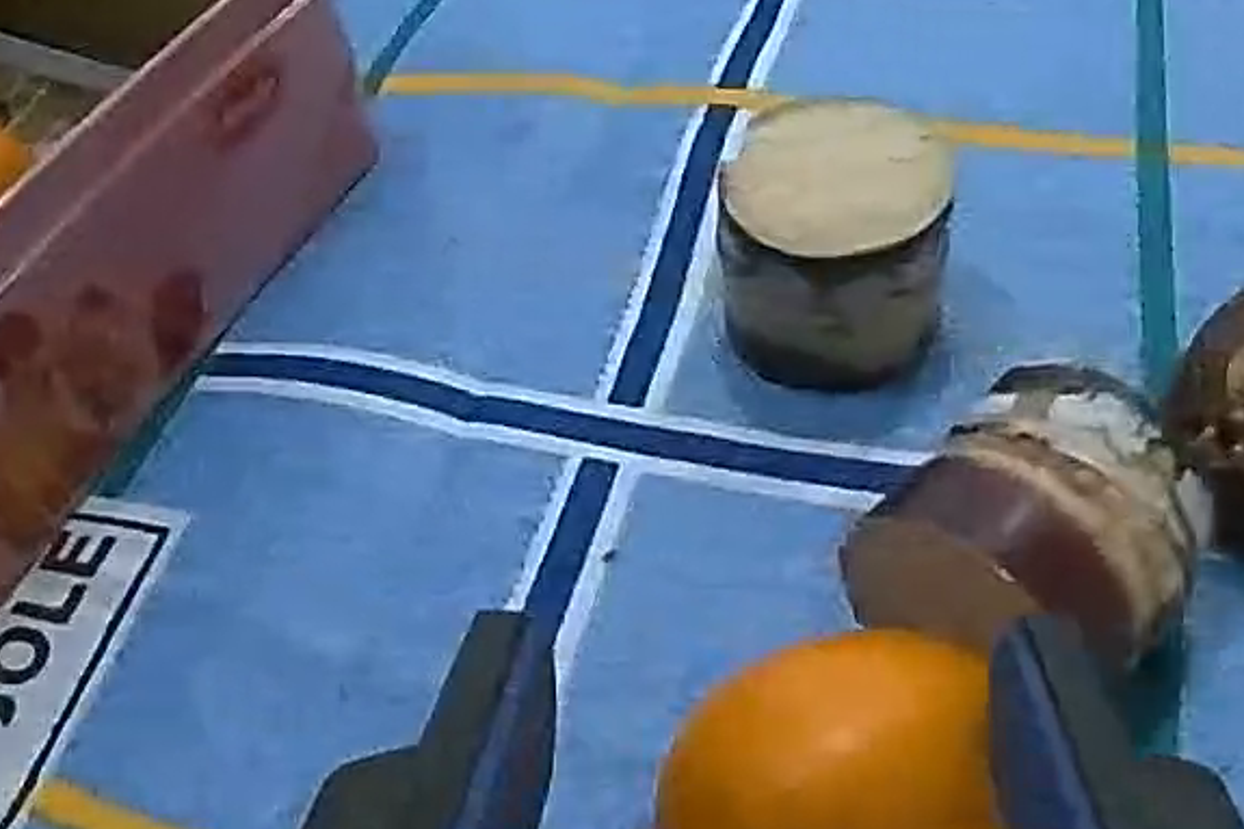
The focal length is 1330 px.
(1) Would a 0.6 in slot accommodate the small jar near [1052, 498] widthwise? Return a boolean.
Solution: False
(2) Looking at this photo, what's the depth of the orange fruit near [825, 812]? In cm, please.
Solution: 11.4
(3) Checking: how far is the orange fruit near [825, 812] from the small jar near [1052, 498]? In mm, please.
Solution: 41
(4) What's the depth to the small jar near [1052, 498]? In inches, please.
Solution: 5.3
